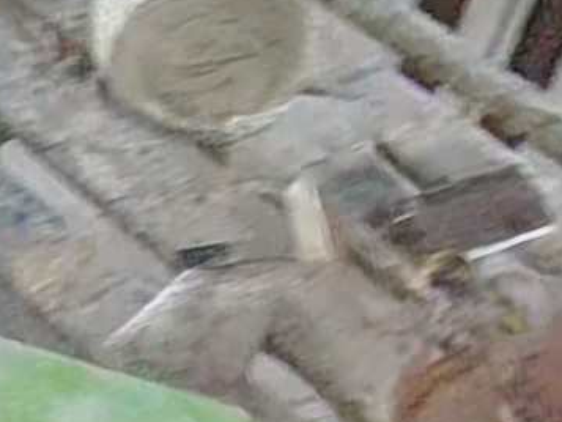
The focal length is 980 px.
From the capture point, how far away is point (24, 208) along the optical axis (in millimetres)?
736

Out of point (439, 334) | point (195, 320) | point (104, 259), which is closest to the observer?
point (439, 334)

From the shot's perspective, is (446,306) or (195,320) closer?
(446,306)

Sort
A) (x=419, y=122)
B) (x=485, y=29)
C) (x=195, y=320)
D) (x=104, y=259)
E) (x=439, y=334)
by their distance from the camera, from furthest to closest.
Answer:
(x=485, y=29) > (x=419, y=122) > (x=104, y=259) > (x=195, y=320) > (x=439, y=334)

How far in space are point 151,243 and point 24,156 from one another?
0.123m

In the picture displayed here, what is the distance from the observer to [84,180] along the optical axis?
0.754m

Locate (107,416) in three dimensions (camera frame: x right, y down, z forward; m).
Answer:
(-0.096, 0.115, 0.535)

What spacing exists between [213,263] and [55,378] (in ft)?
0.623

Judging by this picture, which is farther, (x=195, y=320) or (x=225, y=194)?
(x=225, y=194)

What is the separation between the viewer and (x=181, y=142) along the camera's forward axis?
2.506ft

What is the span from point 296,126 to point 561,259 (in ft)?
0.746

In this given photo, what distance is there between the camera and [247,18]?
79.0 centimetres

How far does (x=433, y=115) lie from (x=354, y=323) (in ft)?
0.650

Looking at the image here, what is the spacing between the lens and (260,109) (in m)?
0.768

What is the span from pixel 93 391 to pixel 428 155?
0.359 metres

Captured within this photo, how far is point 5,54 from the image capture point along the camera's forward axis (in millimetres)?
805

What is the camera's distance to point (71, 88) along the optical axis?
0.783 meters

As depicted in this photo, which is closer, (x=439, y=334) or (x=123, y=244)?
(x=439, y=334)

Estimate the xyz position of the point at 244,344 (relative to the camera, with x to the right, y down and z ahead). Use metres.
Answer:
(-0.025, 0.093, 0.678)

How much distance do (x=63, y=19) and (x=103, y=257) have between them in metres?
0.227

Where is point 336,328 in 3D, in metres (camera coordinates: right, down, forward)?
(0.040, 0.085, 0.708)

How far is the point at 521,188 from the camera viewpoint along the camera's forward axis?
2.528 ft

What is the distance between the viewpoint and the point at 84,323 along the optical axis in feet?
2.247
